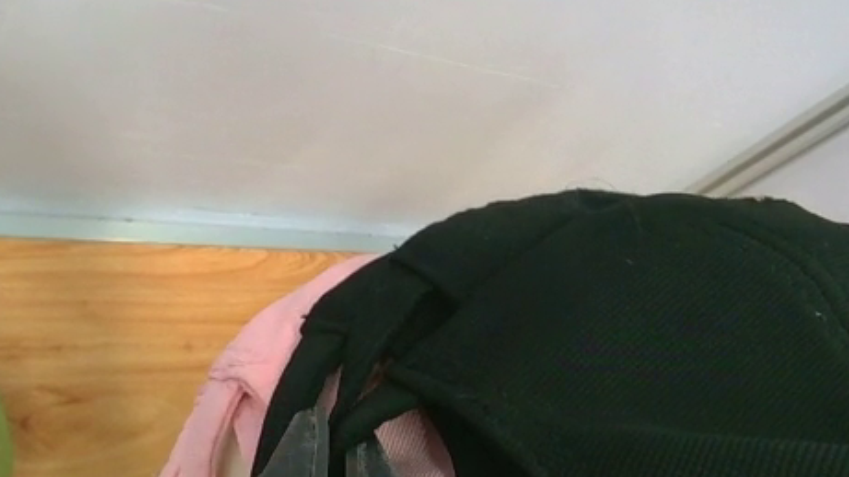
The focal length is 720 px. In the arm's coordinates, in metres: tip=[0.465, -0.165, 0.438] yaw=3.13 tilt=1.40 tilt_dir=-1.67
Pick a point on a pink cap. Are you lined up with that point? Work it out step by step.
Pink cap: pixel (210, 433)
Where the gripper would land if lowered vertically: (337, 436)
Offset right in the picture: about -0.018 m
Offset up in the picture: about 0.009 m
Picture right, in the arm's axes = (cos(yaw), sin(yaw)) = (cos(3.13), sin(3.13)) = (-1.000, 0.012)
Picture up, in the arm's axes = (-sin(yaw), cos(yaw)) = (-0.012, -1.000)
Move = offset right * picture right + offset up * picture up = -0.018 * (-1.000, 0.012) + 0.009 * (-0.012, -1.000) = (0.018, -0.009) m
Target = tip + move = (0.465, -0.165) + (0.018, -0.009) = (0.483, -0.174) m
Length of the move = sqrt(0.018^2 + (-0.009)^2) = 0.02012 m
Lined up (within 0.02 m)? 0.02012 >= 0.02, so no
